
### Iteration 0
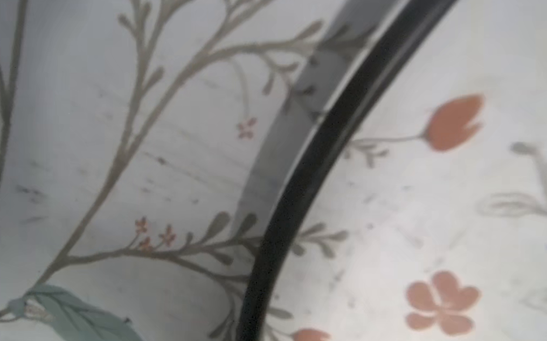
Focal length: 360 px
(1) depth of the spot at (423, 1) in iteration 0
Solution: ~7.1 centimetres.
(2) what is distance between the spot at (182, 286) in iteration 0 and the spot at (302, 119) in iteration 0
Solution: ~4.8 centimetres.

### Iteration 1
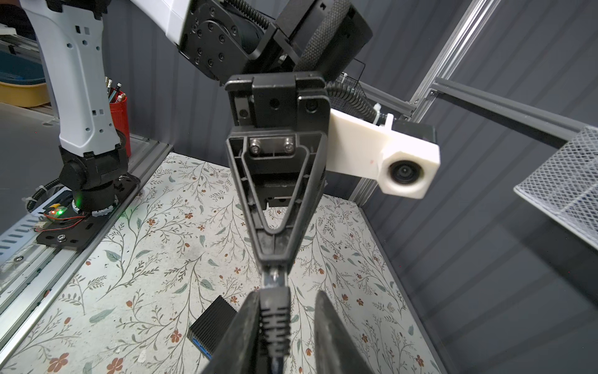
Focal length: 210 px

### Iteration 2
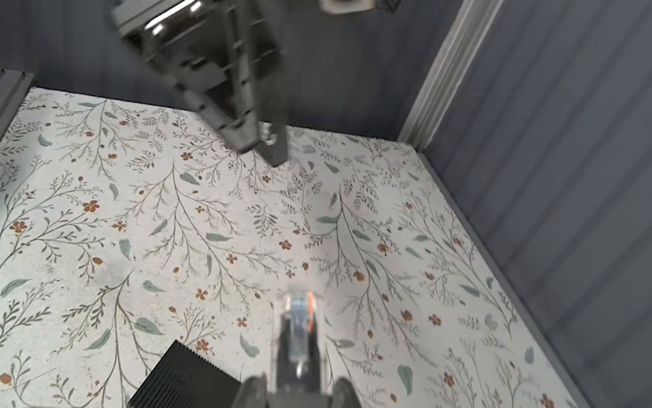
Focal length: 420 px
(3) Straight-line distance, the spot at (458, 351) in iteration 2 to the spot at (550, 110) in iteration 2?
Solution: ~36.4 centimetres.
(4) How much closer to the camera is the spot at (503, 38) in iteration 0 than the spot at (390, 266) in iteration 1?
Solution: 57.1 centimetres.

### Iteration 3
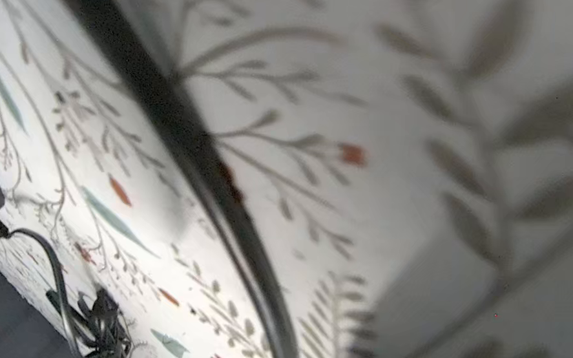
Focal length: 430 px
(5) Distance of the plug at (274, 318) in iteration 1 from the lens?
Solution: ~8.1 centimetres.
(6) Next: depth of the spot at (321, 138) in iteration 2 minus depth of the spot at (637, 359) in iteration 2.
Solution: ~26.3 centimetres.
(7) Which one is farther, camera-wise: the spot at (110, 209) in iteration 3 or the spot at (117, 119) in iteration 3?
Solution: The spot at (110, 209) in iteration 3.
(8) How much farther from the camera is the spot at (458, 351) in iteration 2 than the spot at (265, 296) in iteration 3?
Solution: 45.3 centimetres.
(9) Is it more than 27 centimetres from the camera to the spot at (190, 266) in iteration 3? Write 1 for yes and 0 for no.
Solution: 0
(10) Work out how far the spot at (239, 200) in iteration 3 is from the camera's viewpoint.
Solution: ~8.3 centimetres.
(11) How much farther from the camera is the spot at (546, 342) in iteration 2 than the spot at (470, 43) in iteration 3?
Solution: 57.8 centimetres.
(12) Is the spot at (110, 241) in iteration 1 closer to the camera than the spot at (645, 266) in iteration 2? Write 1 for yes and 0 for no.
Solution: 1
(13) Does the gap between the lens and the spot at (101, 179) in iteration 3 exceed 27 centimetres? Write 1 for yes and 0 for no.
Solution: 0
